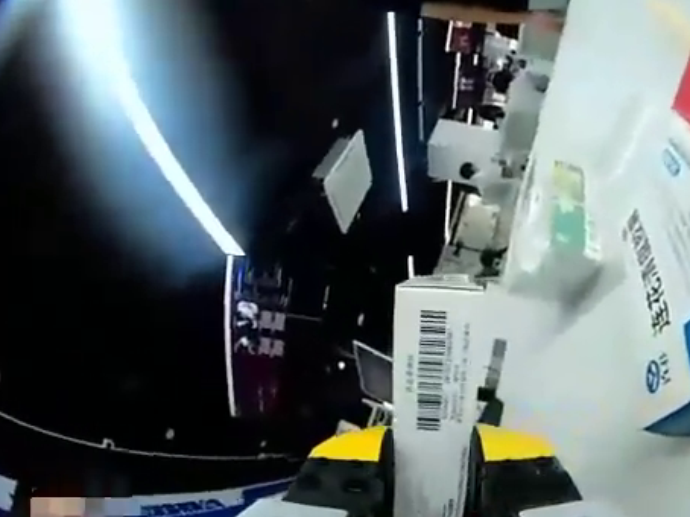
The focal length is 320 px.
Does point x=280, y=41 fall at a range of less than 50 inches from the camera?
no

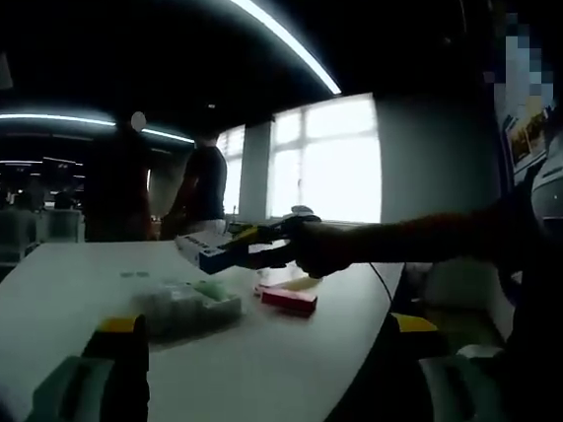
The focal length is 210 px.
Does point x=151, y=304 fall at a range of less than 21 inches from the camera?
yes

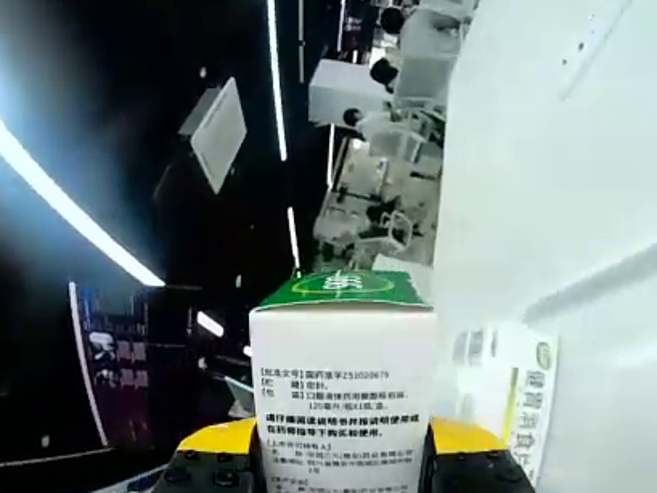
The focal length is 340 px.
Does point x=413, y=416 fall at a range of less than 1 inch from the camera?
no

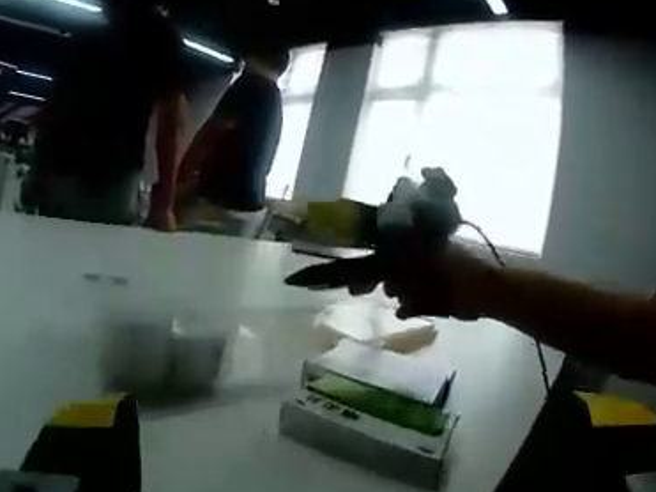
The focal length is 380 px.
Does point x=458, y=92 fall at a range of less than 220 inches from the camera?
yes

